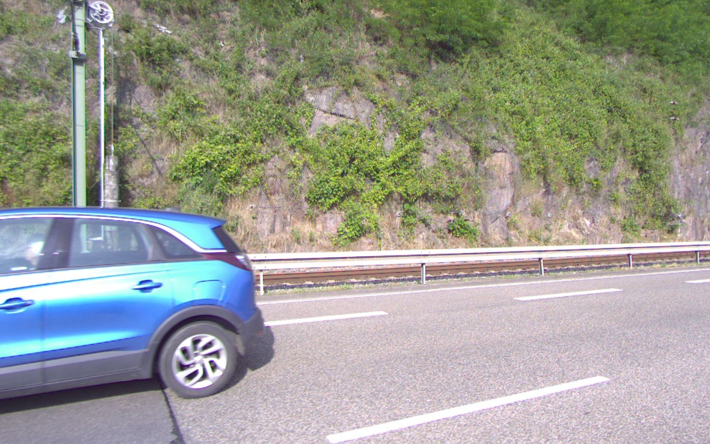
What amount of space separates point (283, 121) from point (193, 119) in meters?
3.33

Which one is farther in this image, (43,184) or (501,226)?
(501,226)

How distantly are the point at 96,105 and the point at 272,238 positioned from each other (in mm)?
10693

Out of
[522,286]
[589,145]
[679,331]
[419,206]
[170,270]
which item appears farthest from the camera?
[589,145]

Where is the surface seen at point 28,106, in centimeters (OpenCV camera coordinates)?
(-1006, -341, 1437)

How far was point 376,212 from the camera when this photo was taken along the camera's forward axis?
1800cm

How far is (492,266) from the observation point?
13.4 meters

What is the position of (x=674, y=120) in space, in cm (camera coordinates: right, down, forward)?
(2097, -639, 3134)

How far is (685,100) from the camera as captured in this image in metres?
32.9

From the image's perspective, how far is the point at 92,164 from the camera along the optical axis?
530 inches

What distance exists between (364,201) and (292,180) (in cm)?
316

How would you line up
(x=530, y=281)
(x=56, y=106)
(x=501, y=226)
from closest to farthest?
(x=530, y=281) < (x=56, y=106) < (x=501, y=226)

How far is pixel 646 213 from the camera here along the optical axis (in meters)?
28.5

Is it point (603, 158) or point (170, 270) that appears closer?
point (170, 270)

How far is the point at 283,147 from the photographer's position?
54.3 ft

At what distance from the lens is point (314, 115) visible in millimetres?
17759

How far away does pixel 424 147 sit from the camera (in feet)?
64.4

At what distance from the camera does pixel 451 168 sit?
1983 centimetres

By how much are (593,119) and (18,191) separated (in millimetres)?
25487

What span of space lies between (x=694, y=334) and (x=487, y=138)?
1581cm

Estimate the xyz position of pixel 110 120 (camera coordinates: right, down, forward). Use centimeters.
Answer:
(-768, -306, 1469)

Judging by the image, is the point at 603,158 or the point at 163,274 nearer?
the point at 163,274

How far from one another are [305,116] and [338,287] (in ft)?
45.2
